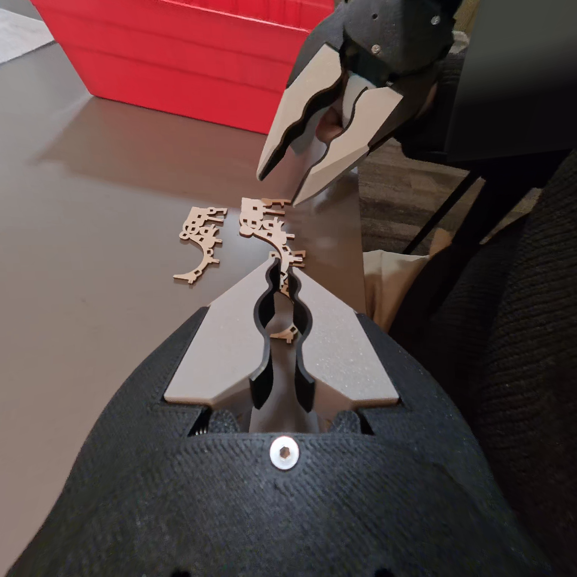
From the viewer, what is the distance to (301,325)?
11.0 cm

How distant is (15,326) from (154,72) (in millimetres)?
285

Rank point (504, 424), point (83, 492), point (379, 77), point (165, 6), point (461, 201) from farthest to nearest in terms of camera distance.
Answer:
point (461, 201), point (165, 6), point (379, 77), point (504, 424), point (83, 492)

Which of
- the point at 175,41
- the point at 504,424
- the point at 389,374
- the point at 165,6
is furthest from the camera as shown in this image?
the point at 175,41

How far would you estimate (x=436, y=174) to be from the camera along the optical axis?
5.098 feet

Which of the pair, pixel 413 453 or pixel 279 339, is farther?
pixel 279 339

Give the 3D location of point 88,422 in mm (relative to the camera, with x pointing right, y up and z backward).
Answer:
(-121, -81, -146)

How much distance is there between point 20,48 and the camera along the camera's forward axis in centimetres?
34.2

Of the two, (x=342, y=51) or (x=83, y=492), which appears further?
(x=342, y=51)

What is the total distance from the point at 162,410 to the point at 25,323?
0.612ft

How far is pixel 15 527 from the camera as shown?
0.122 metres

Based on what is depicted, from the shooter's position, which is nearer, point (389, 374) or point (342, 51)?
point (389, 374)

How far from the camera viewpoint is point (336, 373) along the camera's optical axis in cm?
7.2

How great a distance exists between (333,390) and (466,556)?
0.036 metres

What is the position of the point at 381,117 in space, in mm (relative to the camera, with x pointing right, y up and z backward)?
(65, 118, -168)

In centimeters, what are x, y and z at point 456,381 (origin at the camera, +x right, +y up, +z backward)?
(13.1, -7.3, -18.9)

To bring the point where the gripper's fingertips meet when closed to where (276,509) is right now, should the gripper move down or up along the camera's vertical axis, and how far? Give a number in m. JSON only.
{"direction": "down", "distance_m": 0.054}

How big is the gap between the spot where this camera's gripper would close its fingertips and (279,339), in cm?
6.2

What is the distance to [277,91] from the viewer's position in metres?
0.259

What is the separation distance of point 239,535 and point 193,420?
0.085 feet

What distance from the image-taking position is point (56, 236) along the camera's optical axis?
0.205 metres

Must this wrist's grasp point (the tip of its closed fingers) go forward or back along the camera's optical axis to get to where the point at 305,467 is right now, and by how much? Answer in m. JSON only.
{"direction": "back", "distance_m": 0.104}

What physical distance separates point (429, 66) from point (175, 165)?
0.792 ft

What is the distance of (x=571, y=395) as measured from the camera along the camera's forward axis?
13.9cm

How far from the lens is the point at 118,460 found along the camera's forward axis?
2.06 inches

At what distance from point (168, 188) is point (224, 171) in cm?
6.3

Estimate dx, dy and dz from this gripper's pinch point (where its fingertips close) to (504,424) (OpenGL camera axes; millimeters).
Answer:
(139, -102, -3)
